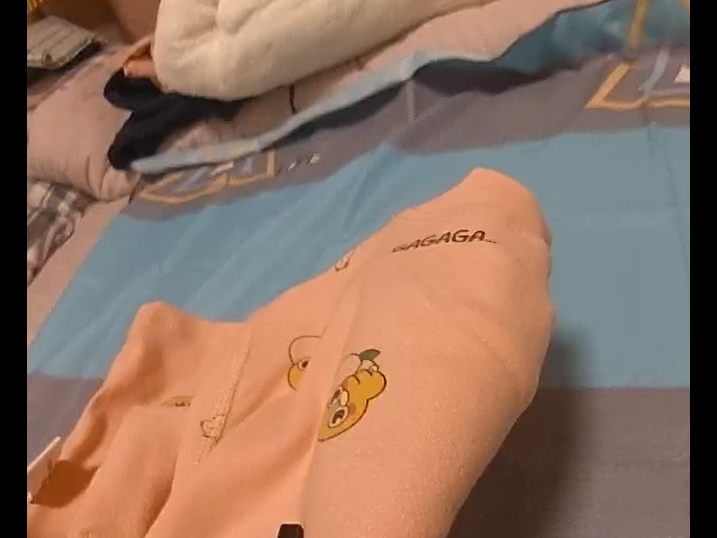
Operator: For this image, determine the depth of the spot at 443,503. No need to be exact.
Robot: 0.09 metres
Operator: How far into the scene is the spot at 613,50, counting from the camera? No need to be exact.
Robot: 0.46 metres
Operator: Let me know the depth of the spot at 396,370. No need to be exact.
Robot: 0.12 metres
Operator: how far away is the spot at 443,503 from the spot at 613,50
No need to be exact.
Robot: 0.52 metres
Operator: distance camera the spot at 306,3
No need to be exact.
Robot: 0.55 metres
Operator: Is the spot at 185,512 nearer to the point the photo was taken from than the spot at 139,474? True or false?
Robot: True
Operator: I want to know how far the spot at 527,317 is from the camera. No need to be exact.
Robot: 0.13 metres
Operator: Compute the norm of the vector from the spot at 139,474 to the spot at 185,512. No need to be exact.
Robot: 0.03 metres
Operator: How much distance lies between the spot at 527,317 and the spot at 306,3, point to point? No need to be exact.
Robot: 0.54 metres
